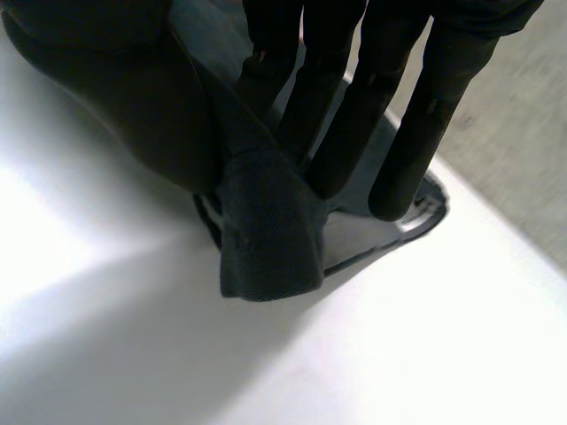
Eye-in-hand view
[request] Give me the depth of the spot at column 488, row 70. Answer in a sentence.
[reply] Judging by eye, the spot at column 488, row 70 is 21.9 in from the camera.
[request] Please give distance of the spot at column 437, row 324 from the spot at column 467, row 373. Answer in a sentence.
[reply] The actual distance between the spot at column 437, row 324 and the spot at column 467, row 373 is close to 1.5 in.
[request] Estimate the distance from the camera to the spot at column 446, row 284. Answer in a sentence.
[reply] The depth of the spot at column 446, row 284 is 12.4 in.
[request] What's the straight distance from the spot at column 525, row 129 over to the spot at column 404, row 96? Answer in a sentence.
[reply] Measured in 3D, the distance from the spot at column 525, row 129 to the spot at column 404, row 96 is 8.0 in.
